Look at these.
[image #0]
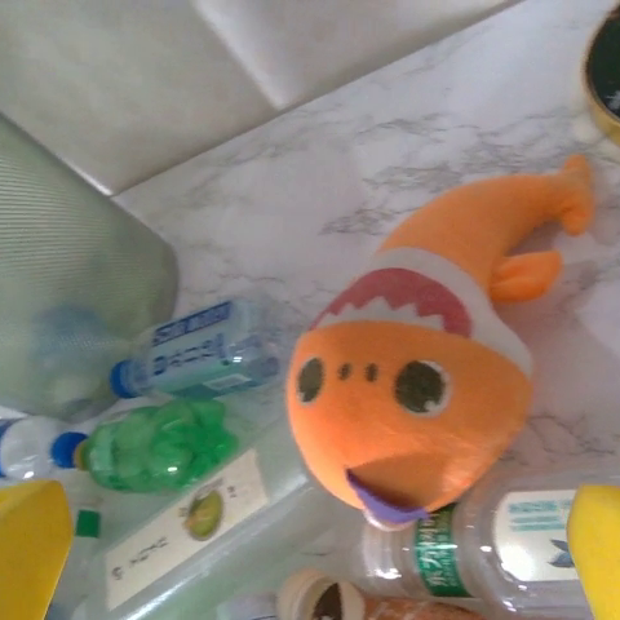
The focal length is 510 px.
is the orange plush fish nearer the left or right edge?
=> Right.
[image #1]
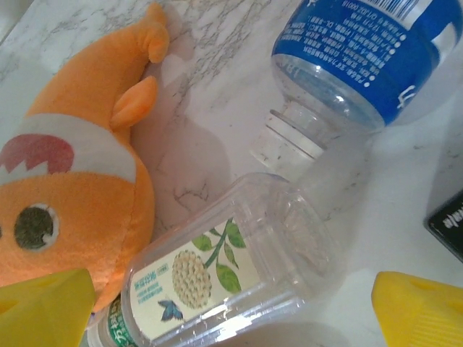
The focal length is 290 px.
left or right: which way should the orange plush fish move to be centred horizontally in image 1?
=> Right.
